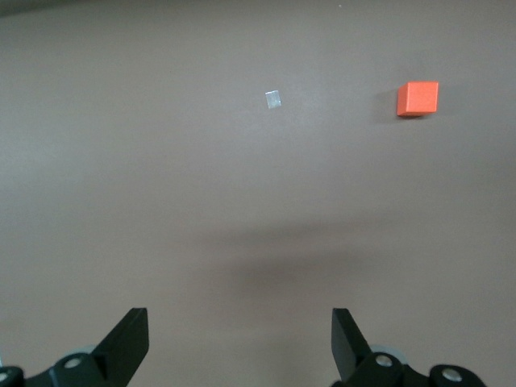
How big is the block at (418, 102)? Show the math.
Real size ~ 5.5 cm
Endpoints: (418, 81), (418, 115)
Size in the image = 115 - 81 = 34 px
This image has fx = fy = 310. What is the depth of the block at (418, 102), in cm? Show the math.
Distance = focal length * real size / size in the image = 310 * 5.5 / 34 = 50.1 cm
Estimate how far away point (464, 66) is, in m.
0.537
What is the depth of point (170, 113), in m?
0.599
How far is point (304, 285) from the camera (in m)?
0.621
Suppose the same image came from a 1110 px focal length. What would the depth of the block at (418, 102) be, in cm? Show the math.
Distance = focal length * real size / size in the image = 1110 * 5.5 / 34 = 179.6 cm
